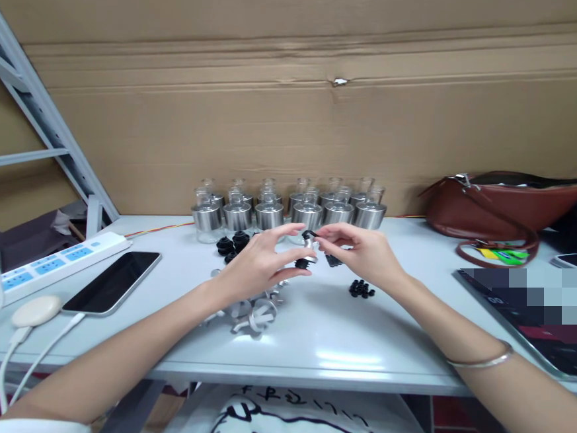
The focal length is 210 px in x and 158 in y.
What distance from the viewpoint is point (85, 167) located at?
0.414 metres

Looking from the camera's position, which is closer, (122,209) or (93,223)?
(93,223)

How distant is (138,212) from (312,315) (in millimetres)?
547

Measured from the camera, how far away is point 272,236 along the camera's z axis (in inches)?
9.36

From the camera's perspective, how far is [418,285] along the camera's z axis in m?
0.253

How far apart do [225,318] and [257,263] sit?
119 millimetres

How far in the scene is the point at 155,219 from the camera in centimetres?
53.6

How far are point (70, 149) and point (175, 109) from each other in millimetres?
258

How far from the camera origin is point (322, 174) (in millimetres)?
491

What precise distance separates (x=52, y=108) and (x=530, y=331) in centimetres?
85.5

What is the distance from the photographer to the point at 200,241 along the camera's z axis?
1.416ft

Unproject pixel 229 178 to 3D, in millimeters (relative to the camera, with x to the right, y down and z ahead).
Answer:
(-140, -118, 473)

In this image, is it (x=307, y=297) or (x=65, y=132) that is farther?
(x=65, y=132)

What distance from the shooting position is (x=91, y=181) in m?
0.435

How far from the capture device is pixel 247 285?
0.231m

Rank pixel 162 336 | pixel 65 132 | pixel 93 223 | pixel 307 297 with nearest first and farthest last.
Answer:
pixel 162 336, pixel 307 297, pixel 65 132, pixel 93 223

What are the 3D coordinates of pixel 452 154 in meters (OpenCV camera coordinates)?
(0.321, -0.163, 0.458)

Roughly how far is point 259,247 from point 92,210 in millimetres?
509

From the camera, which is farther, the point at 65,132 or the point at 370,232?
the point at 65,132

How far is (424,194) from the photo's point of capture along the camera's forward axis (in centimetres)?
49.6

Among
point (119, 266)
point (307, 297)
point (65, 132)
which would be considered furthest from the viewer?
point (119, 266)

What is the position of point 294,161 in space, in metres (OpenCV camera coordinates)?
(0.010, -0.161, 0.468)

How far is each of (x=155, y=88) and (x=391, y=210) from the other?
614mm
